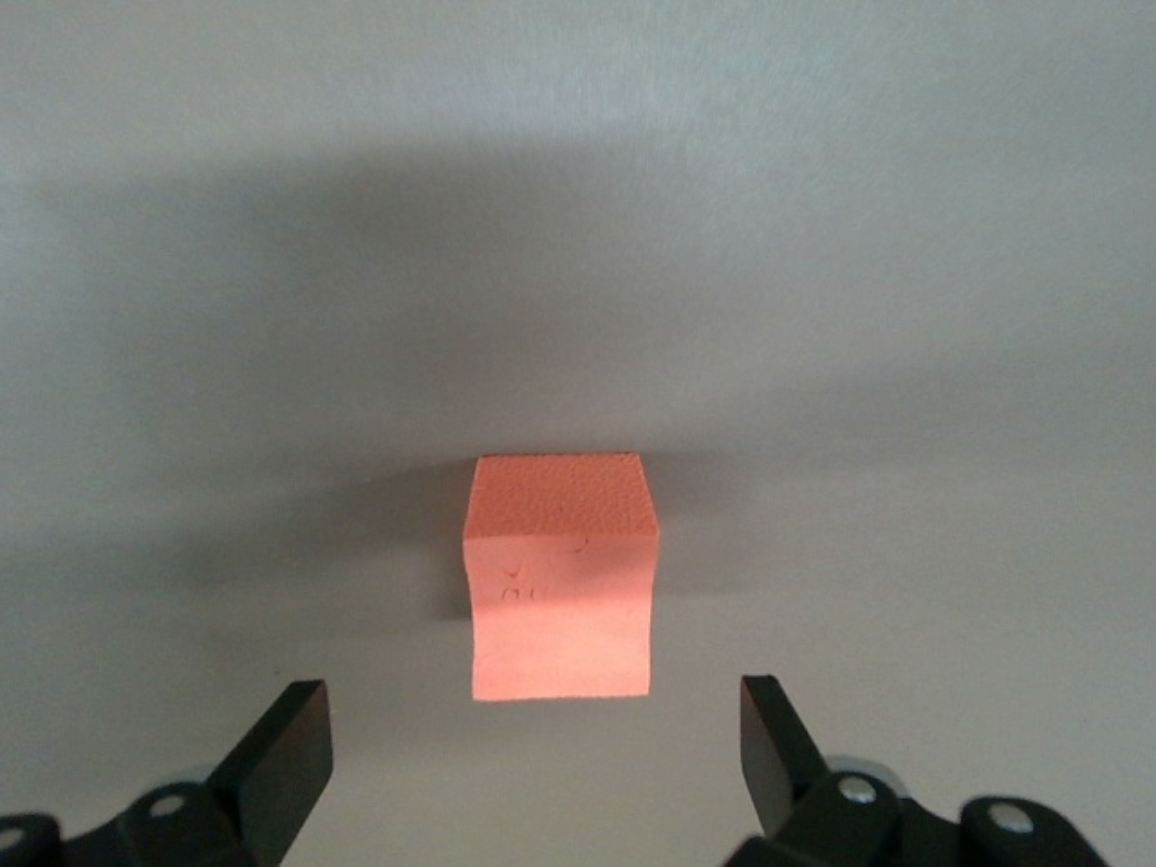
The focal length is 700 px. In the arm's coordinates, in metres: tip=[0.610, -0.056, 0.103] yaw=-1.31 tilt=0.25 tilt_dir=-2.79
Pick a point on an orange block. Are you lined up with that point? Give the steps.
Orange block: pixel (560, 540)
Where the gripper would land: (540, 581)
Gap right in the image ≈ 0.007 m
Gap up in the image ≈ 0.013 m
Image right, in the arm's axes = (cos(yaw), sin(yaw)) = (cos(-1.31), sin(-1.31)) = (0.258, -0.966)
Image up, in the arm's axes = (-sin(yaw), cos(yaw)) = (0.966, 0.258)
Move = gap right · image right + gap up · image up = 0.007 · (0.258, -0.966) + 0.013 · (0.966, 0.258) = (0.014, -0.003) m
Target = tip + move = (0.610, -0.056) + (0.014, -0.003) = (0.624, -0.059) m
Distance to move = √(0.014² + (-0.003)²) = 0.014 m
Lined up (within 0.02 m)? 0.014 < 0.02, so yes
